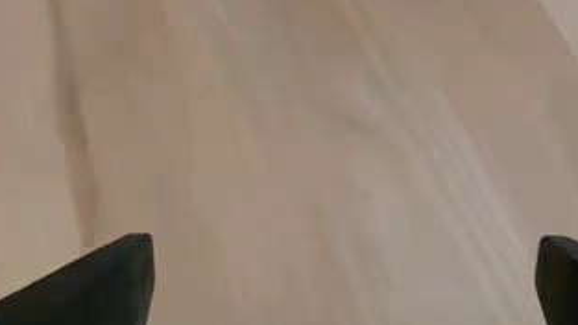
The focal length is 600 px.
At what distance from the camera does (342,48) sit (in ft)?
0.781

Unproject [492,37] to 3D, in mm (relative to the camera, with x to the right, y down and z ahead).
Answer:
(78, -48, 228)

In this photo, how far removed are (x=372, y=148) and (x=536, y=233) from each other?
63 mm

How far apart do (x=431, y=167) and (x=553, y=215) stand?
4.3 cm

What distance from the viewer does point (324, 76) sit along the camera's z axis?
0.235 meters

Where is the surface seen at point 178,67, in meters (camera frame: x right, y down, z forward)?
(-0.046, -0.040, 0.249)

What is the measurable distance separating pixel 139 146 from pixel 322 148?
0.240ft

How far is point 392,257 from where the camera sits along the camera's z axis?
20.5 cm

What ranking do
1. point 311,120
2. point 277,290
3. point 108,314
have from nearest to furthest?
1. point 108,314
2. point 277,290
3. point 311,120

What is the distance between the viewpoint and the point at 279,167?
224 millimetres

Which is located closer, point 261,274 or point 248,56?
point 261,274

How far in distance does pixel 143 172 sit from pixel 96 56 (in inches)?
2.44

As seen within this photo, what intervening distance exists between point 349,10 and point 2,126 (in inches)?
6.08

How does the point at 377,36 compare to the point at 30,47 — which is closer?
the point at 377,36

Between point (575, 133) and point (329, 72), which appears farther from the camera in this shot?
point (329, 72)

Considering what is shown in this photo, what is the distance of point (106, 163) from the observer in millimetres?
239

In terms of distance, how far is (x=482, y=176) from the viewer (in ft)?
0.686

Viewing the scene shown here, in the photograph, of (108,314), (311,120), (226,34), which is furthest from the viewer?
(226,34)

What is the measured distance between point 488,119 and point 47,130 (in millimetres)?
176

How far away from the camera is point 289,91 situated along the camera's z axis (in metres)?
0.235

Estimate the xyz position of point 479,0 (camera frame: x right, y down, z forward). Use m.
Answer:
(0.075, -0.064, 0.235)

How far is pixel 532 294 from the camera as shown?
19.2 cm

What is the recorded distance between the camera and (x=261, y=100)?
0.236 m
